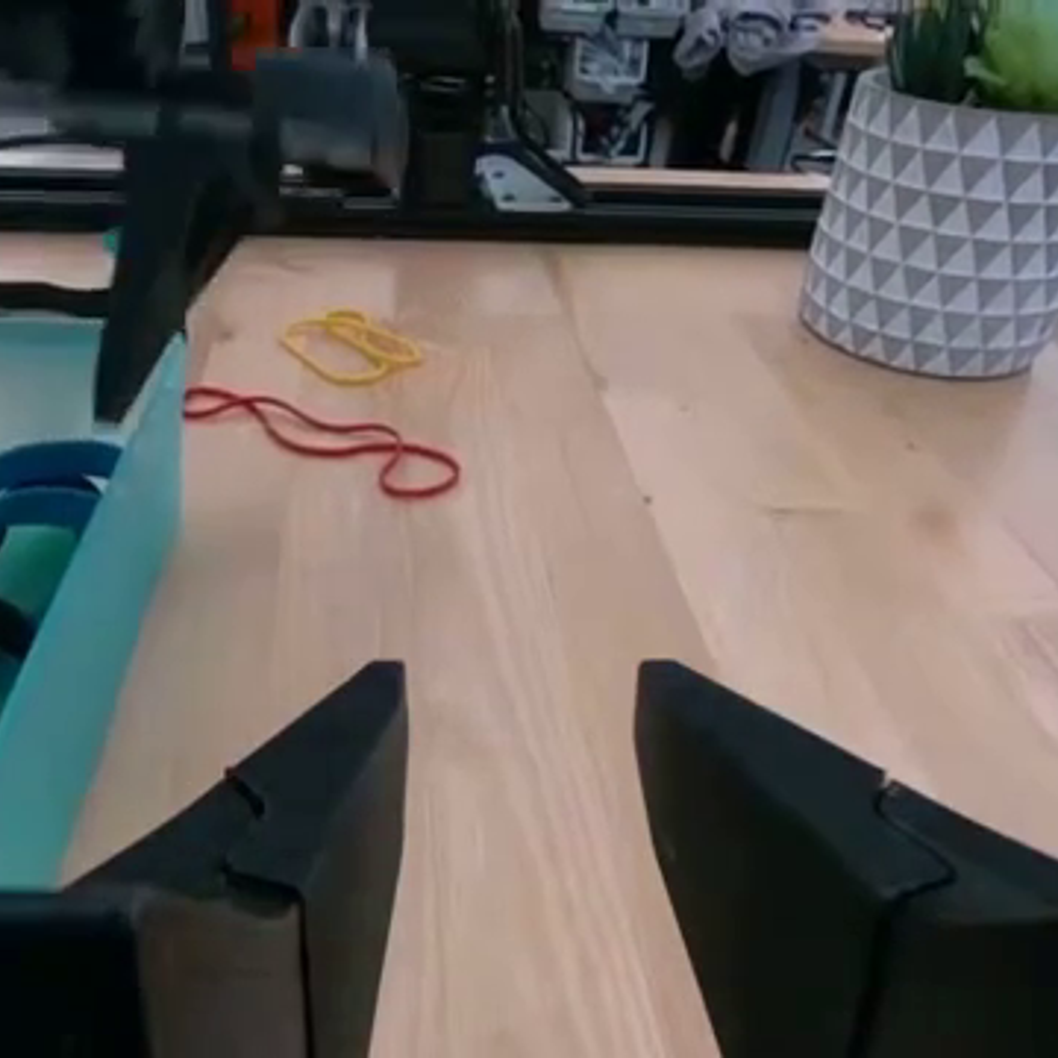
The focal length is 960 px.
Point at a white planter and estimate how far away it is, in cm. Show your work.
Location: (971, 195)
Opposite edges: (929, 373), (999, 112)
Apparent size = √((999 - 929)² + (373 - 112)²) = 270 px
True size ≈ 12.0 cm
Distance = focal length · true size / apparent size = 960 · 12.0 / 270 = 42.7 cm
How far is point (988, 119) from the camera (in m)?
0.41
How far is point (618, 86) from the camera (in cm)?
202.7
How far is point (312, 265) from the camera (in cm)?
57.3
